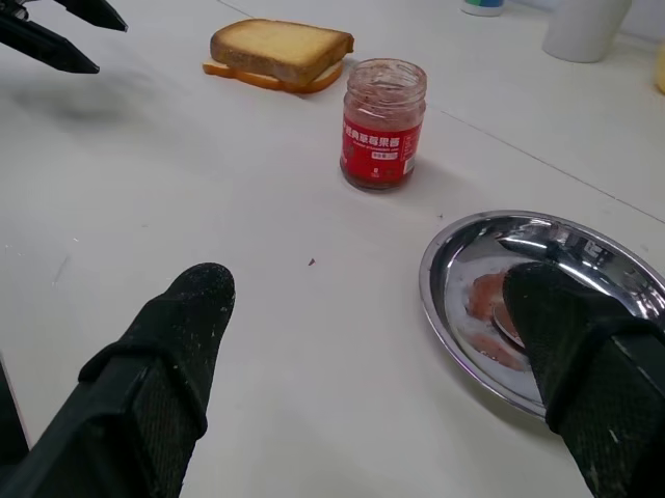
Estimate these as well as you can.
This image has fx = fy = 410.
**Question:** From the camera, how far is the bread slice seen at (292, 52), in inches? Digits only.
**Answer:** 16.5

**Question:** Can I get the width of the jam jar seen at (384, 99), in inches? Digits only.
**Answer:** 2.1

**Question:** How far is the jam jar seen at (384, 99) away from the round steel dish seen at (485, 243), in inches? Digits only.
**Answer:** 4.5

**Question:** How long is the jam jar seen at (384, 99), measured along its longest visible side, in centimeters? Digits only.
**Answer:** 9.3

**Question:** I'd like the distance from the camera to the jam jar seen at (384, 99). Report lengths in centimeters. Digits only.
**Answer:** 27.0

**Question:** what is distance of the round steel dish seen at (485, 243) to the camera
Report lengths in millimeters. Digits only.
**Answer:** 266

